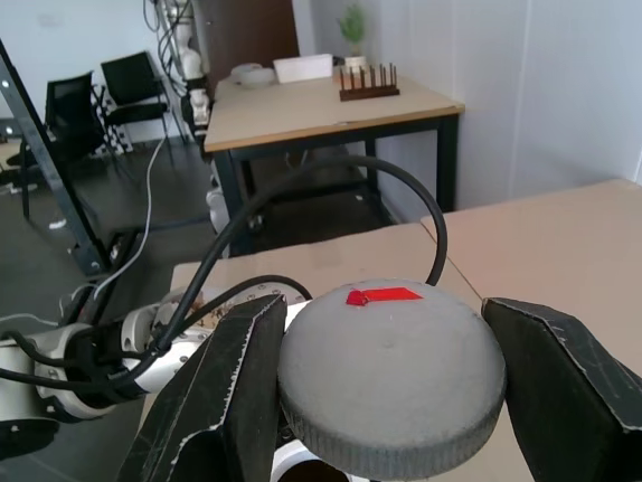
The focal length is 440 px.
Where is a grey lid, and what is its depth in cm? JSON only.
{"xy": [392, 385], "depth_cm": 8.1}
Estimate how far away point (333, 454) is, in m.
0.077
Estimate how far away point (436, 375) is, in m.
0.083
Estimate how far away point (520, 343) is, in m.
0.083
